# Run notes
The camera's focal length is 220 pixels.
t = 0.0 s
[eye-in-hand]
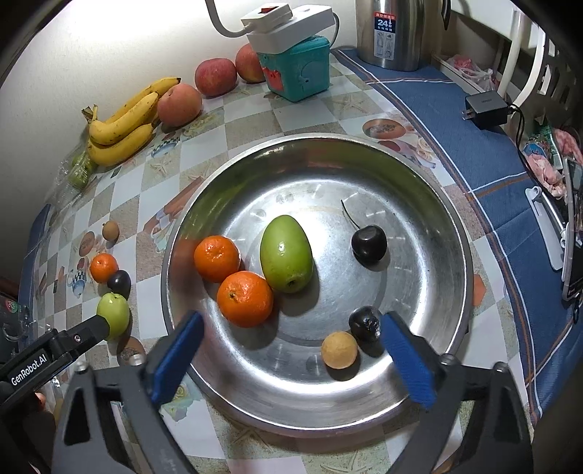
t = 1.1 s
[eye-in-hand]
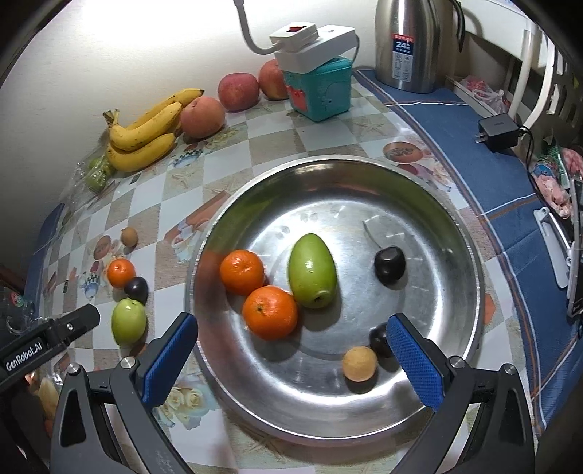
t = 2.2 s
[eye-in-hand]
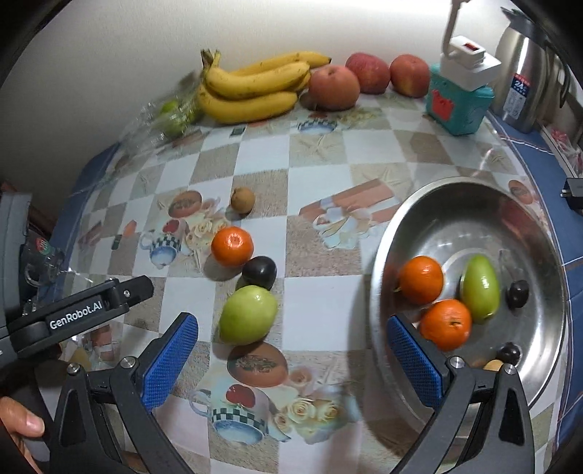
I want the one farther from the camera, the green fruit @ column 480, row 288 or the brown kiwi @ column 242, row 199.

The brown kiwi

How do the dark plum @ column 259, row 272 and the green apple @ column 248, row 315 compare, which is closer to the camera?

The green apple

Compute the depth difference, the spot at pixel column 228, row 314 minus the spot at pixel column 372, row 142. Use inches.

-3.1 inches

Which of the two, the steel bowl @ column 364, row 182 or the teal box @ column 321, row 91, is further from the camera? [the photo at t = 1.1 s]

The teal box

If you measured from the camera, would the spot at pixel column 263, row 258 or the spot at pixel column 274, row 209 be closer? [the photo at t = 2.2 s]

The spot at pixel column 263, row 258

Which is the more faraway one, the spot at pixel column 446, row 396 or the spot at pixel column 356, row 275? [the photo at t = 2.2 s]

The spot at pixel column 356, row 275

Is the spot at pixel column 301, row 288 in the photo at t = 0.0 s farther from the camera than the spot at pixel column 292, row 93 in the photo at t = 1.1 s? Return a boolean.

False

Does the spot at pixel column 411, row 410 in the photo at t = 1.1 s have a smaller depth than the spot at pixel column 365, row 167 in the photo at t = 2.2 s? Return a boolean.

True

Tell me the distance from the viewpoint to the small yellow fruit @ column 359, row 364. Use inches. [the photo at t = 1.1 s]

5.1 inches

